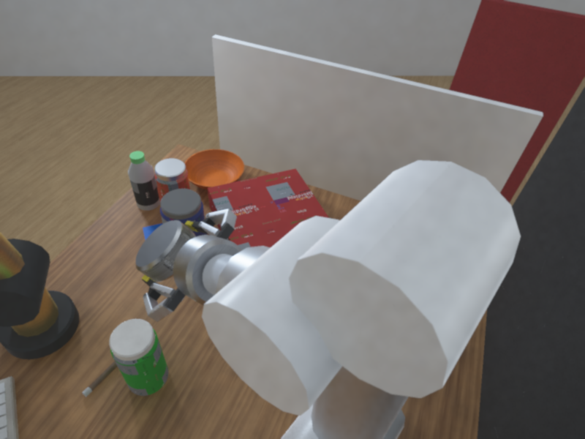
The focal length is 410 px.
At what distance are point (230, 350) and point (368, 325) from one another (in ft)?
0.449

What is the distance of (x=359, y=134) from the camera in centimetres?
121.0

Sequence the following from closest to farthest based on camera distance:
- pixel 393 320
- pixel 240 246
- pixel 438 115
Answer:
pixel 393 320, pixel 240 246, pixel 438 115

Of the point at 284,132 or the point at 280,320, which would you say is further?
the point at 284,132

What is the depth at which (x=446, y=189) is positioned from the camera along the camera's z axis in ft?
0.859

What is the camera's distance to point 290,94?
1.212 metres

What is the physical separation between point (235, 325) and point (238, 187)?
695 mm

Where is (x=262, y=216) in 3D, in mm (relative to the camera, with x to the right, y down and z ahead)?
(-65, -7, 907)

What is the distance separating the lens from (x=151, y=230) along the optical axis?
0.932 meters

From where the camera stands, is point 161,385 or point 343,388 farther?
point 161,385

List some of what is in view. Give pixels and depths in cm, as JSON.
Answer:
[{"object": "jar", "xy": [139, 356], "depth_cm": 59.5}, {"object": "can", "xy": [162, 250], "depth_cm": 53.3}, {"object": "bowl", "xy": [213, 167], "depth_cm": 110.4}, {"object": "bottle", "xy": [143, 182], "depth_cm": 92.5}]

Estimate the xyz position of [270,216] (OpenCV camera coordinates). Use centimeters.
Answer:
(-4.7, -0.6, 90.7)

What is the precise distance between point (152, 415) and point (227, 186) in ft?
1.653

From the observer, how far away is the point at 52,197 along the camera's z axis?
90.71 inches

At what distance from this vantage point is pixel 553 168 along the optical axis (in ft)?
2.397

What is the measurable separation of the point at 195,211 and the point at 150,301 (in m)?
0.345

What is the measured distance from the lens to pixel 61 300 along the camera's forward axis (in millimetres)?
759

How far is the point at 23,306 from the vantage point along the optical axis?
0.625m
